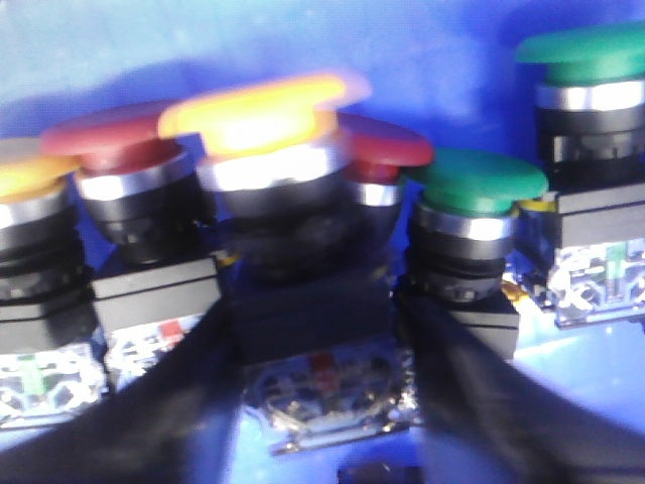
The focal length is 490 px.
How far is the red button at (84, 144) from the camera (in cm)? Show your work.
Physical size ~ 2.5 cm
Edge pixels: (44, 151), (156, 134)
Apparent size = sqrt((156 - 44)**2 + (151 - 134)**2) = 113 px
Depth = focal length * physical size / apparent size = 490 * 2.5 / 113 = 10.8 cm
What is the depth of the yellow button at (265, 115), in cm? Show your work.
Physical size ~ 1.3 cm
Edge pixels: (259, 85), (272, 150)
Apparent size = sqrt((272 - 259)**2 + (150 - 85)**2) = 66 px
Depth = focal length * physical size / apparent size = 490 * 1.3 / 66 = 9.7 cm
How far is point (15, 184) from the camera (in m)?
0.114
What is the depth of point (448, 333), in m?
0.096
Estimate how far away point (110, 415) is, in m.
0.072
